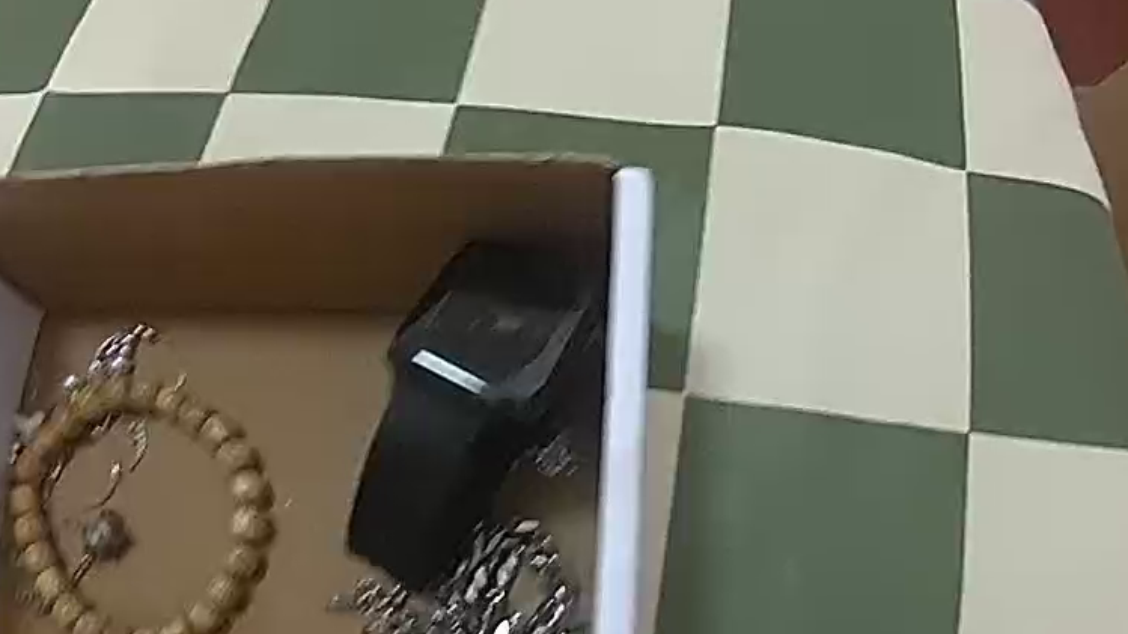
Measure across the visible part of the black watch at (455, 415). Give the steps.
Physical size ≈ 7.7 cm
Opposite edges: (368, 561), (556, 247)
Size in pixels = √((556 − 368)² + (561 − 247)²) = 366 px
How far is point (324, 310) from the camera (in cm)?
22.9
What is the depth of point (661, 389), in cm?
22.7
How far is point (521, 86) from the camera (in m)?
0.256
